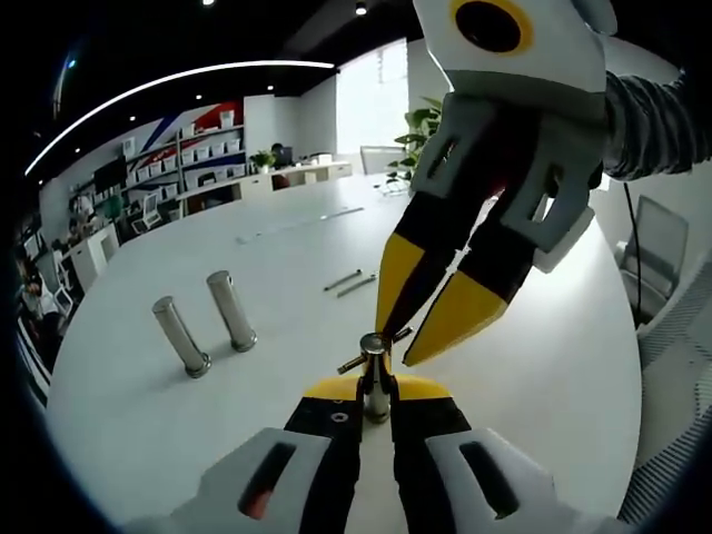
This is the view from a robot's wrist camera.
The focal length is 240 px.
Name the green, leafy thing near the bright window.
a potted plant
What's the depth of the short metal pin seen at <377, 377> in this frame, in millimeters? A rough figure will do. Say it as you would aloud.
Ninety-nine millimetres.
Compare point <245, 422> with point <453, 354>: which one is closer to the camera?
Point <245, 422>.
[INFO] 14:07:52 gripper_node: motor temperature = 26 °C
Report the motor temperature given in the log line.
The motor temperature is 26 °C.
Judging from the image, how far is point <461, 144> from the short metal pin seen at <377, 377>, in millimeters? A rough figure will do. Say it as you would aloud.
One hundred ten millimetres.
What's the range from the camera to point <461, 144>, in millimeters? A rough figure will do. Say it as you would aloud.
Eighty-six millimetres.
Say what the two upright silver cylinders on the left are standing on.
The two silver cylinders are standing on a white table.
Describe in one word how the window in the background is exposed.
Overexposed
